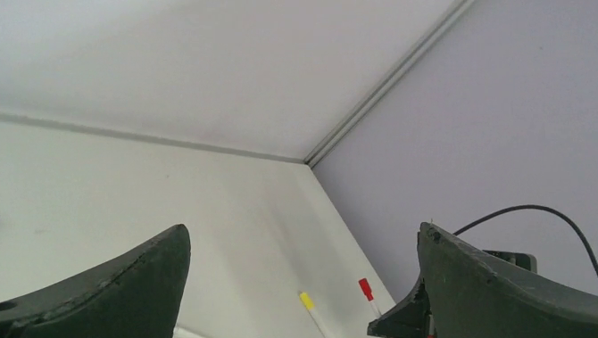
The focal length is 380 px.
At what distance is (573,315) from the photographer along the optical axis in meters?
0.06

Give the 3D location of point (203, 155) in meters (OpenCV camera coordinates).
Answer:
(-0.184, -0.025, 0.753)

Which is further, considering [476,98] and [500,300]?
[476,98]

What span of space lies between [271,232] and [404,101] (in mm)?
465

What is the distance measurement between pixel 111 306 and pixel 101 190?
20.00 inches

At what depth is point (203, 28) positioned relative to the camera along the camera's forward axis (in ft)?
1.93

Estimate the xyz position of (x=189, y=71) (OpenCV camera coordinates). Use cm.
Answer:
(-17.8, -15.8, 63.7)

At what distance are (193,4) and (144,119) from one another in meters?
0.22

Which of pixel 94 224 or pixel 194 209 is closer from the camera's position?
pixel 94 224

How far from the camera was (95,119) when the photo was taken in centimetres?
61.3

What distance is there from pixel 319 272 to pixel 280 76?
38.8cm

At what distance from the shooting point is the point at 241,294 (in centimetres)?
57.4

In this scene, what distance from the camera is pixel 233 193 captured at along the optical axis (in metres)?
0.73

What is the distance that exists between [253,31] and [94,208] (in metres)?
0.36

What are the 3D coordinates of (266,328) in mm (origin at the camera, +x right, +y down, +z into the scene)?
(-48, 237, 559)

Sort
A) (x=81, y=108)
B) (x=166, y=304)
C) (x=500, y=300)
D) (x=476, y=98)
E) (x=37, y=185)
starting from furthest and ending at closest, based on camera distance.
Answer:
1. (x=476, y=98)
2. (x=81, y=108)
3. (x=37, y=185)
4. (x=166, y=304)
5. (x=500, y=300)

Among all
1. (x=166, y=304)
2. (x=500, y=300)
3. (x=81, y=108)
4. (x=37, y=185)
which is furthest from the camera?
(x=81, y=108)

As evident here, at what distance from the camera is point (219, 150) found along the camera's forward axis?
807 millimetres

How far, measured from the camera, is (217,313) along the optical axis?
52.2 centimetres

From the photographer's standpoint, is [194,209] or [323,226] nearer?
[194,209]

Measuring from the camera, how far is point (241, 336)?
1.712 feet

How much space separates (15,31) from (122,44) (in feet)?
0.39

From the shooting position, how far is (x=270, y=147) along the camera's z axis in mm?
925
